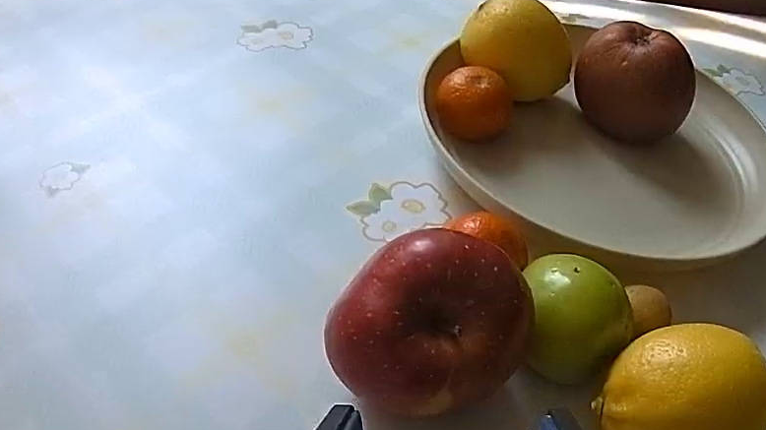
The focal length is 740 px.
Q1. Someone facing the camera is told to glance toward the green fruit at pixel (579, 300). With 12 o'clock straight ahead, should they glance nearer 9 o'clock or 3 o'clock? Answer in JSON.
A1. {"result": "9 o'clock"}

Q2. In pixel coordinates with the origin at the top-left and y increasing downward, which has the smaller y value: the green fruit at pixel (579, 300) or the small brown round fruit at pixel (634, 74)? Answer in JSON.
A2. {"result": "the small brown round fruit"}

Q3. Does hugging the left side of the frame give less or more clearance from the green fruit at pixel (579, 300) than hugging the right side? Answer in JSON.
A3. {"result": "more"}

